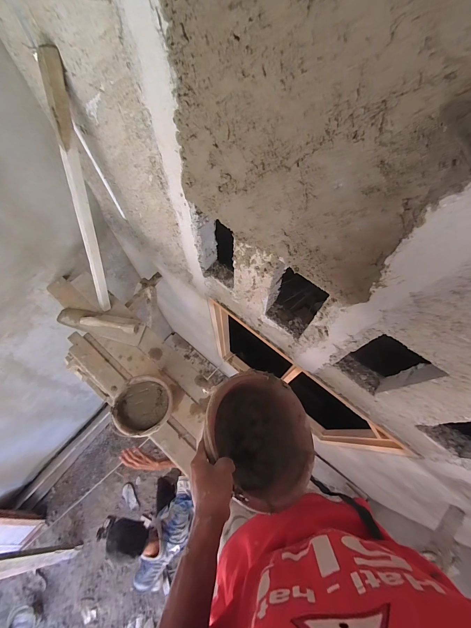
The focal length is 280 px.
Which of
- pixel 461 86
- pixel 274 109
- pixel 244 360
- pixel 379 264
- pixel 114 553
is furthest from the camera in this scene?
pixel 244 360

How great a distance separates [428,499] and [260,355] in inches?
60.44

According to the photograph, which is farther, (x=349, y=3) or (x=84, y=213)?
(x=84, y=213)

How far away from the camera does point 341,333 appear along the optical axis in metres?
0.809

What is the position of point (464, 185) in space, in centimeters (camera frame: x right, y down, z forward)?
(28.4, -15.9, 34.5)

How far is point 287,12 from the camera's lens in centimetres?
34.4

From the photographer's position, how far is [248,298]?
3.697 feet

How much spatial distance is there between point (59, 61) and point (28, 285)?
4.161 ft

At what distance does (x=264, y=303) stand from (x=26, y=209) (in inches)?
50.72

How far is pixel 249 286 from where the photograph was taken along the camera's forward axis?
3.420 feet

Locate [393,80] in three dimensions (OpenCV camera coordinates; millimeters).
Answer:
(182, -268, 319)

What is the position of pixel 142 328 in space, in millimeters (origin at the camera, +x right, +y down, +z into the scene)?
(-509, 80, 1526)

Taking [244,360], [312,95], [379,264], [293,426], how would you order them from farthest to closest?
[244,360] → [293,426] → [379,264] → [312,95]

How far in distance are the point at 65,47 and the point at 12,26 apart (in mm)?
337

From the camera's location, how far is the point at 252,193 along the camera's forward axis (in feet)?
2.054

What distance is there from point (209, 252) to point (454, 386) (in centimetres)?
91.6

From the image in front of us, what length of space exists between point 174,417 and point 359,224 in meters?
1.220

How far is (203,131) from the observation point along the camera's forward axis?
58.7 cm

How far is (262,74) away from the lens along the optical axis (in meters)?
0.421

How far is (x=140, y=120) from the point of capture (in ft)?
2.414

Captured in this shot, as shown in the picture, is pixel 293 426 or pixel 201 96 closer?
pixel 201 96

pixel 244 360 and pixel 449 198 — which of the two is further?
pixel 244 360

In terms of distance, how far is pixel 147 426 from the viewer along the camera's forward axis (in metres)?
1.210
